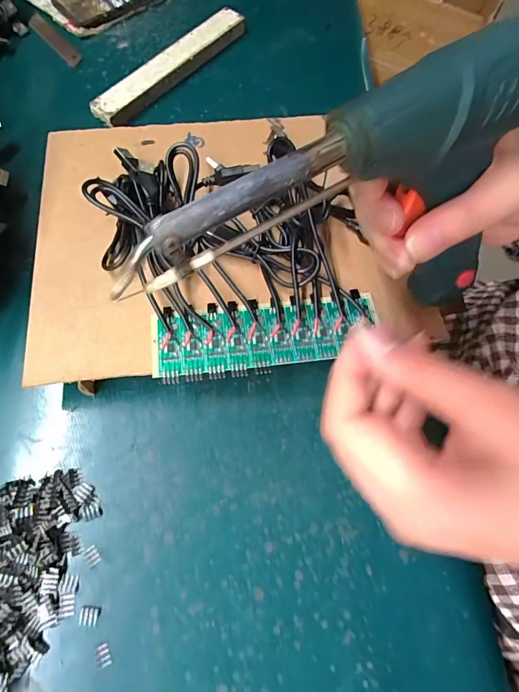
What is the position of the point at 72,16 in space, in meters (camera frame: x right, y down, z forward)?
(-0.204, -0.358, 0.381)

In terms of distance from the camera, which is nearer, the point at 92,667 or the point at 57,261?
the point at 92,667

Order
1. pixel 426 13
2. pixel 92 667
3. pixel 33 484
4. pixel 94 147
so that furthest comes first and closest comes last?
pixel 426 13 → pixel 94 147 → pixel 33 484 → pixel 92 667

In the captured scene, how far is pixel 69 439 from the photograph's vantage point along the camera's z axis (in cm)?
25.3

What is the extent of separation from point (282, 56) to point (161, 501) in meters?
0.442

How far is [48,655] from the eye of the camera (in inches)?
8.56

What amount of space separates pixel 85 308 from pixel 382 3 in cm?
122.3

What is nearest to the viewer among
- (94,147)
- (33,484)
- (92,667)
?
(92,667)

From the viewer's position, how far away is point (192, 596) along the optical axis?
0.231 meters

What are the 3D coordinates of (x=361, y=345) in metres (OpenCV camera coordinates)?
(0.045, -0.002, 0.184)

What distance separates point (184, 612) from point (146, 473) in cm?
7.2

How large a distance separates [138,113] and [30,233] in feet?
0.502

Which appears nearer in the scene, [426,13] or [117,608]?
[117,608]

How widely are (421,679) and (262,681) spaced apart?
3.11 inches

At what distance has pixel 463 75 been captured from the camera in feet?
0.465

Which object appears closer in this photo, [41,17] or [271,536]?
[271,536]

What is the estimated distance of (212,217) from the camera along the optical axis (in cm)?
14.4

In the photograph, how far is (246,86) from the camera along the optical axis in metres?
0.378

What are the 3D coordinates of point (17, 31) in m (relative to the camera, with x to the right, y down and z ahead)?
(-0.259, -0.336, 0.373)

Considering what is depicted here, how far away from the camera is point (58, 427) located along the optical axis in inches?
10.03

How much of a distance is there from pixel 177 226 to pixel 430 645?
0.245m

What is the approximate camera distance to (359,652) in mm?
230

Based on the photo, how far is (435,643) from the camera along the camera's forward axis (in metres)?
0.232
